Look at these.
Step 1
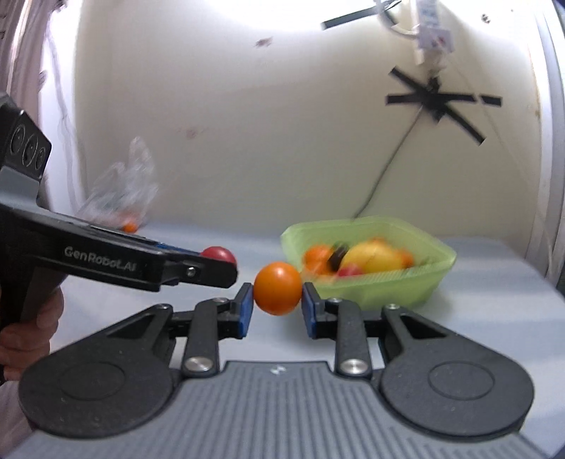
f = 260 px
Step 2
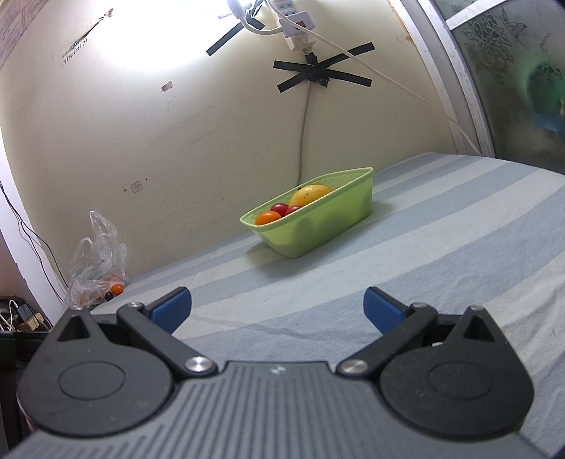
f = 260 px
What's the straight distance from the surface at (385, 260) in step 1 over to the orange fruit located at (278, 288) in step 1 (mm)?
133 mm
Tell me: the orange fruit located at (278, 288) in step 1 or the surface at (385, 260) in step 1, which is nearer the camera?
the orange fruit located at (278, 288) in step 1
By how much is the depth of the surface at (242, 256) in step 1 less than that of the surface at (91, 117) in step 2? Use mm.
128 mm
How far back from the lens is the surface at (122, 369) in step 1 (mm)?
49 mm
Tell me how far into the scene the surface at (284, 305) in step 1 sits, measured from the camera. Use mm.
128 mm
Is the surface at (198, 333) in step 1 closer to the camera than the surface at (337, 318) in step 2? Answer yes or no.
yes
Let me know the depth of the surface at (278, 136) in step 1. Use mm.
473 mm
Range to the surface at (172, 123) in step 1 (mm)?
545 mm
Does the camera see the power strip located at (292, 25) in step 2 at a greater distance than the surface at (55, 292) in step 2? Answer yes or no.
no
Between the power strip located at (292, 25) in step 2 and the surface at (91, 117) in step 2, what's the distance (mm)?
557 mm
